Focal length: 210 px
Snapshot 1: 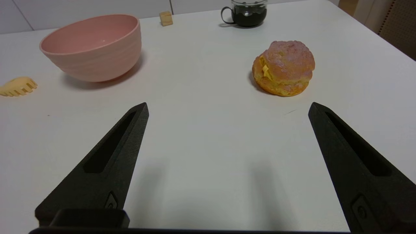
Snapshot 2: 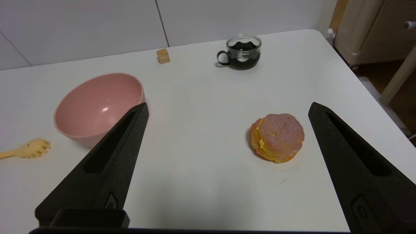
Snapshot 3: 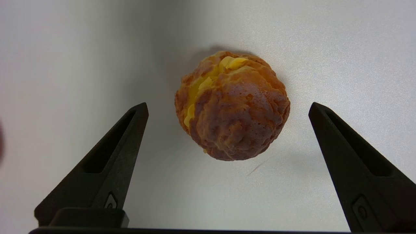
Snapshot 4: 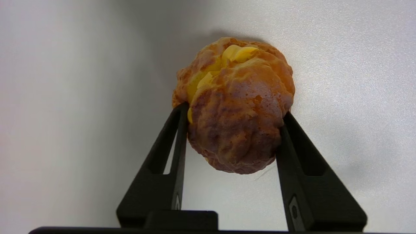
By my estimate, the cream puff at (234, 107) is 97 mm from the camera.
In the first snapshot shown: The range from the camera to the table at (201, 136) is 245 mm.
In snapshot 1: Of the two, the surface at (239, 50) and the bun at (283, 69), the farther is the surface at (239, 50).
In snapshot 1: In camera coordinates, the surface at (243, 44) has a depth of 406 mm.
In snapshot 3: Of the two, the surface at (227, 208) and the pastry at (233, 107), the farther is the surface at (227, 208).
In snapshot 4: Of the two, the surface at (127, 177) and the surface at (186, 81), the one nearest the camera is the surface at (186, 81).
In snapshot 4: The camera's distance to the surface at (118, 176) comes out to 187 mm.
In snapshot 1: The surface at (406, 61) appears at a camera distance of 314 mm.
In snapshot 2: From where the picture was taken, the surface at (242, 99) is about 420 mm away.
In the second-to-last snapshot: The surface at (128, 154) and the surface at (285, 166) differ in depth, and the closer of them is the surface at (128, 154).
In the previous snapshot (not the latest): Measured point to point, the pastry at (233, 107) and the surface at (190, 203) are 132 mm apart.
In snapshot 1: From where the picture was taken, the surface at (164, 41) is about 453 mm away.
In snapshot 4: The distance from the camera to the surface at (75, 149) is 185 mm.
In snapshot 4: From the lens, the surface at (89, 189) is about 197 mm away.
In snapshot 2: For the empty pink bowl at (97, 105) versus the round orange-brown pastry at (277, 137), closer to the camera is the round orange-brown pastry.
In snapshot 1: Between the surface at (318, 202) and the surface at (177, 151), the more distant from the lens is the surface at (177, 151).
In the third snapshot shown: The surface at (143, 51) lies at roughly 177 mm from the camera.
